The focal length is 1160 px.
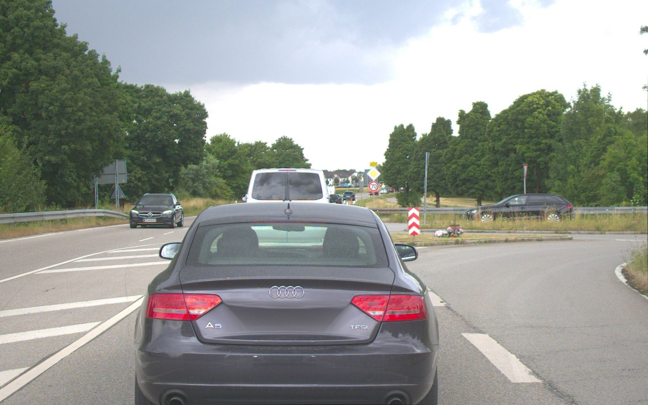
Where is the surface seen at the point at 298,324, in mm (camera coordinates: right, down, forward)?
(-126, 667, 6171)

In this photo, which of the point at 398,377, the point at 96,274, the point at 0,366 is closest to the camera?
the point at 398,377

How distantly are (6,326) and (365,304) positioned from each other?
297 inches

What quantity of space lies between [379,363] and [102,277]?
1426 cm

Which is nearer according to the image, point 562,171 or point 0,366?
point 0,366

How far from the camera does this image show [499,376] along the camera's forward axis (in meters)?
9.34

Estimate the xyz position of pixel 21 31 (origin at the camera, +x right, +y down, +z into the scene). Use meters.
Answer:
(-15.07, -8.29, 57.97)

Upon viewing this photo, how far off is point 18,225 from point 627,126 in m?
41.9

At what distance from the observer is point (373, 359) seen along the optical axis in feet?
20.0

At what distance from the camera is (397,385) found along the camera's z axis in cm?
606

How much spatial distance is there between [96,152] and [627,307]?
44897mm

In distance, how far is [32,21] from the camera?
57524 mm

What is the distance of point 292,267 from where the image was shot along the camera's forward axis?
6475mm

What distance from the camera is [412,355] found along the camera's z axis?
6.12 metres

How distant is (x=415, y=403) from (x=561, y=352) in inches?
202

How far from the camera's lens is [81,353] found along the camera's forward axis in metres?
10.6

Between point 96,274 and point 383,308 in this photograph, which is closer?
point 383,308

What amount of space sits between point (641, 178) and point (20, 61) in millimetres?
30714

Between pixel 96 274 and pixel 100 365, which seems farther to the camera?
pixel 96 274

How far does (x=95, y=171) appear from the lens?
2725 inches

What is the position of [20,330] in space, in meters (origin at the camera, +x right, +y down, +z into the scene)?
(-3.23, 1.41, 12.37)

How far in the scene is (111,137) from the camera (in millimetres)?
58731

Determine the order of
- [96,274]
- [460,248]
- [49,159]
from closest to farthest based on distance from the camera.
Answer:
1. [96,274]
2. [460,248]
3. [49,159]
